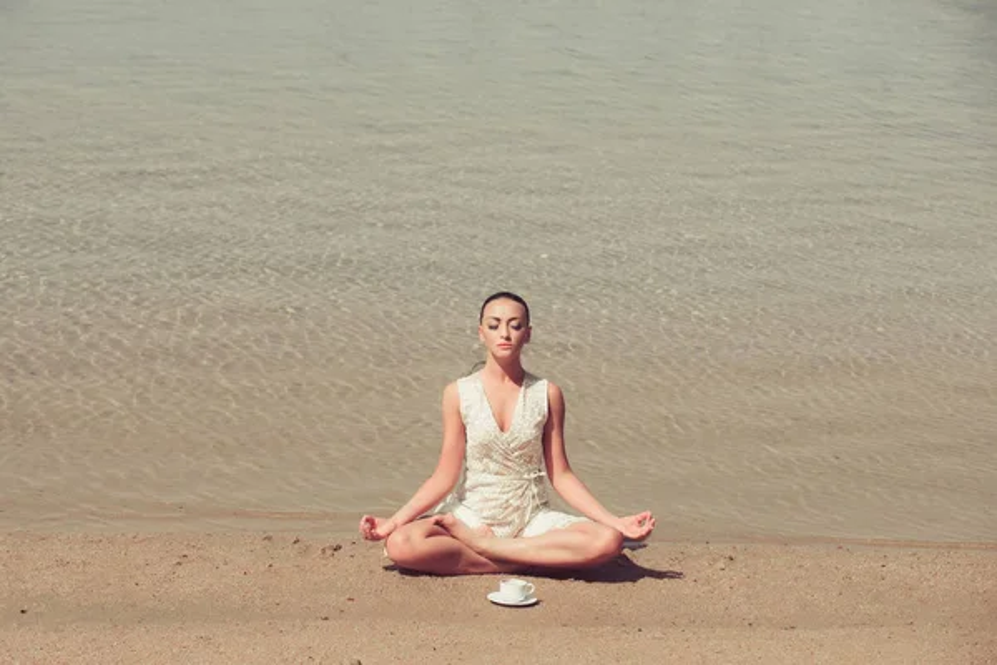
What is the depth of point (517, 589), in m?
5.684
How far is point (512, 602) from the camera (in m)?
5.676
